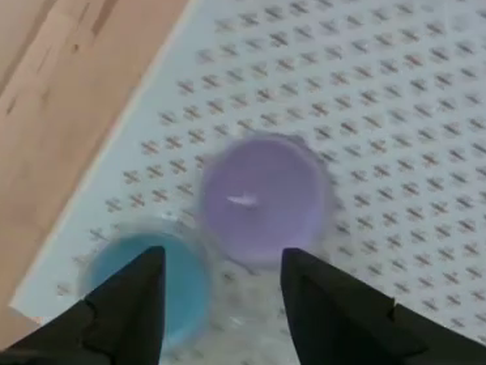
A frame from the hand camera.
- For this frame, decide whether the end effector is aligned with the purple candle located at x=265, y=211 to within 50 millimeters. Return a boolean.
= True
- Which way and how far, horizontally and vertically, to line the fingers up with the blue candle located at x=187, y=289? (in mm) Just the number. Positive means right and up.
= [-10, -35]
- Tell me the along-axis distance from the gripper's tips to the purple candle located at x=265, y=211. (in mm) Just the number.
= 56
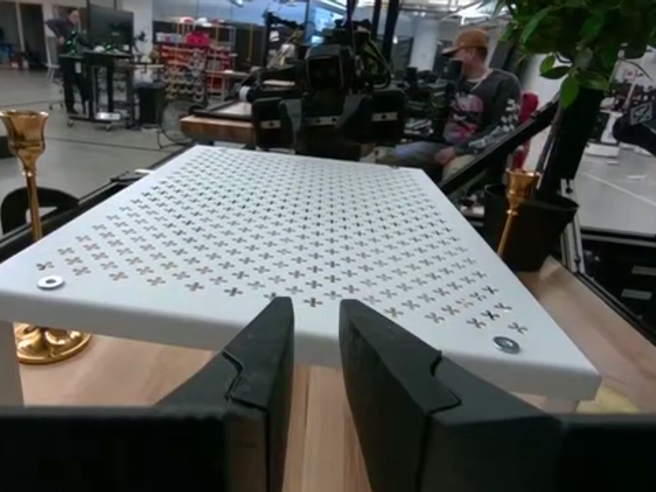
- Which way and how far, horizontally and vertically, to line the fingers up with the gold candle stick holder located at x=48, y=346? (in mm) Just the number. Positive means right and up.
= [-207, -148]
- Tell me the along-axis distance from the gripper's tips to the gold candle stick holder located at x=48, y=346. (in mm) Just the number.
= 224
